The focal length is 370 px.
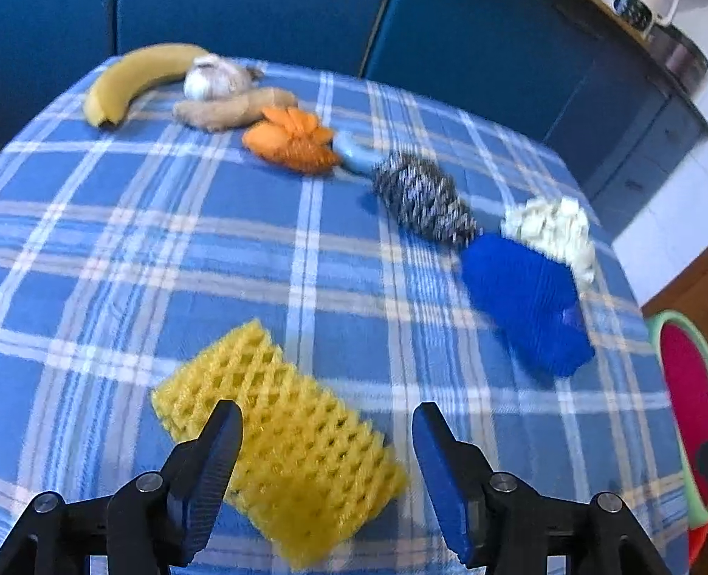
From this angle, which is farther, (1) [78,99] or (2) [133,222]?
(1) [78,99]

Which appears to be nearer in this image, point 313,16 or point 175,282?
point 175,282

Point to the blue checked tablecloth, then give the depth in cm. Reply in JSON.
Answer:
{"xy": [95, 292], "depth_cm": 14.5}

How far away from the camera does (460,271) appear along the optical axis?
0.217 m

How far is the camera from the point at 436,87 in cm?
58.4

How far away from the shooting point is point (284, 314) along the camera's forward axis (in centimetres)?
16.8

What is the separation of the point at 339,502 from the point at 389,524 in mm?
30

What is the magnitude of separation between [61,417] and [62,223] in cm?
11.2

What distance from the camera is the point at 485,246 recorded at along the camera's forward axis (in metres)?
0.193

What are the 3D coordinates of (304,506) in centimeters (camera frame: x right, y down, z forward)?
(-1.6, 7.2, 10.8)

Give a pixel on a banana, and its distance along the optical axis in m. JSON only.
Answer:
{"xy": [133, 78], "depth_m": 0.229}

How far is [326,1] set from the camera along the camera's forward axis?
1.361 feet

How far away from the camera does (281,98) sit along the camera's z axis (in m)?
0.250

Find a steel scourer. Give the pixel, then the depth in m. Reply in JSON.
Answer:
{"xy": [421, 194], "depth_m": 0.199}

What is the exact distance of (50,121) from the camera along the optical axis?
0.209 m

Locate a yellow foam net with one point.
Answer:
[291,454]

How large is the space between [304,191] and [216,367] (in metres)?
0.133

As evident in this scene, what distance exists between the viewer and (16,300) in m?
0.128

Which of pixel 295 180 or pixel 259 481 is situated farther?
pixel 295 180

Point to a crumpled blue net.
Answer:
(528, 303)

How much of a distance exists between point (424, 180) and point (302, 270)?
0.274 feet

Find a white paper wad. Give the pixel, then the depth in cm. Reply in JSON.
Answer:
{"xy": [551, 231], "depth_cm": 20.6}

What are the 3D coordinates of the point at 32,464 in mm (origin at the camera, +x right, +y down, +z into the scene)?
(-124, 67, 93)
